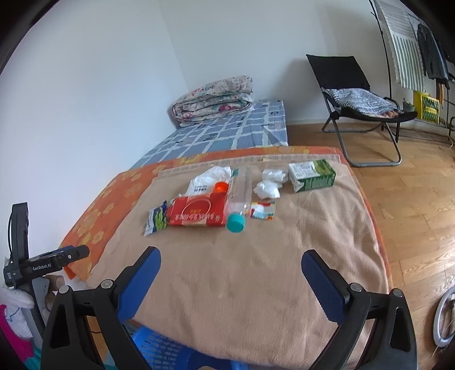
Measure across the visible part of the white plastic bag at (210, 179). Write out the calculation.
Actual size ≈ 14.7 cm
Edge pixels: (183, 195), (230, 169)
Size in pixels = √((230 - 183)² + (195 - 169)²) = 54 px
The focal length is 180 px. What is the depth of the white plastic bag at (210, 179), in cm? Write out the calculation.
Depth = focal length × actual size / size in pixels = 180 × 14.7 / 54 = 49.0 cm
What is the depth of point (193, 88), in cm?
170.1
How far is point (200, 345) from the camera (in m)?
0.195
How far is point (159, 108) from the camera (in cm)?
131.5
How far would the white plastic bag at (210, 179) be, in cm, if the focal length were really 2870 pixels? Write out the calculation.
Depth = focal length × actual size / size in pixels = 2870 × 14.7 / 54 = 781.3 cm
